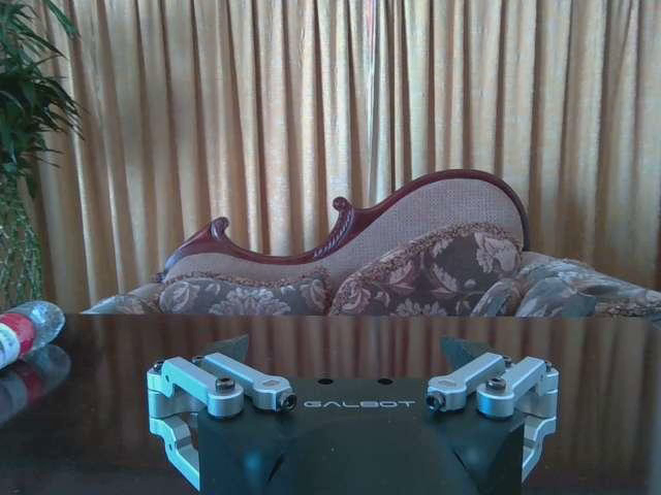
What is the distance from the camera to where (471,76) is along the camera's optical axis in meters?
2.210

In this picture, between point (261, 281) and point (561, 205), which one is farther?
point (561, 205)

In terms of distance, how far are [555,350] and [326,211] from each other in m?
1.919

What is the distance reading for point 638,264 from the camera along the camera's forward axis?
7.313 feet

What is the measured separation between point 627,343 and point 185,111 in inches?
93.95

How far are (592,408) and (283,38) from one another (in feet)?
7.662

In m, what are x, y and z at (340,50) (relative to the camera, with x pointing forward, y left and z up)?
(2.203, -0.079, 1.098)

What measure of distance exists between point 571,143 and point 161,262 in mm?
2493

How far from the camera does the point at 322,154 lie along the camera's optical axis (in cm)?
231.0

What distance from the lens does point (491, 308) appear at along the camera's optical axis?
1174 millimetres

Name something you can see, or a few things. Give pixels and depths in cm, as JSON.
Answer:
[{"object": "bottle", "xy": [22, 332], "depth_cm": 48.9}]

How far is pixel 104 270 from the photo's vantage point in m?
2.518

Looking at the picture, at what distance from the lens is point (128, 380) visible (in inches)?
17.83

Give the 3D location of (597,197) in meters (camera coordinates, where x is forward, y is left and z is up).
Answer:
(2.204, -1.494, 0.290)

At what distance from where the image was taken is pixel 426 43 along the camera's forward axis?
2197 millimetres

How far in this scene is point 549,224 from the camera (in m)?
2.270

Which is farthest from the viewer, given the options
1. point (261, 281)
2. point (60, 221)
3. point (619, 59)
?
point (60, 221)
